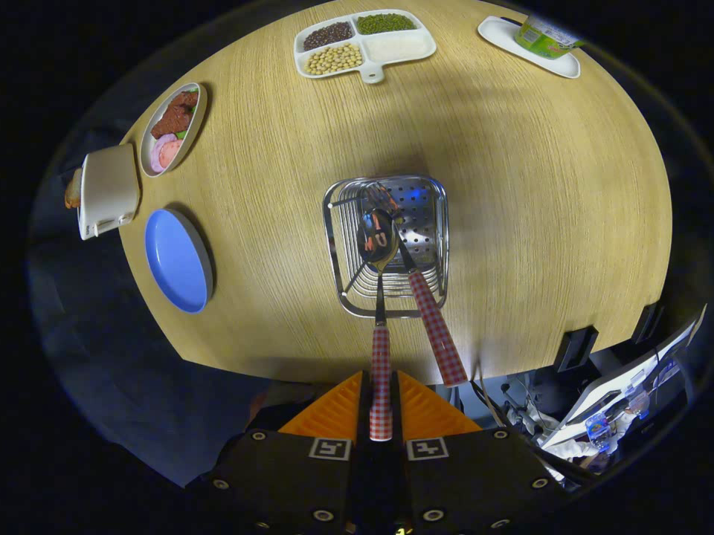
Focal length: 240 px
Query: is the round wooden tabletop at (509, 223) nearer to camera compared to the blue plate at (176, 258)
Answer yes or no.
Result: yes
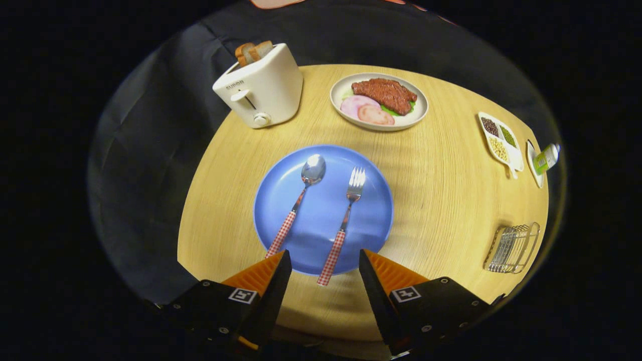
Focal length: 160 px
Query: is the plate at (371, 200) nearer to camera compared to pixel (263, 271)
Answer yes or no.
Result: no
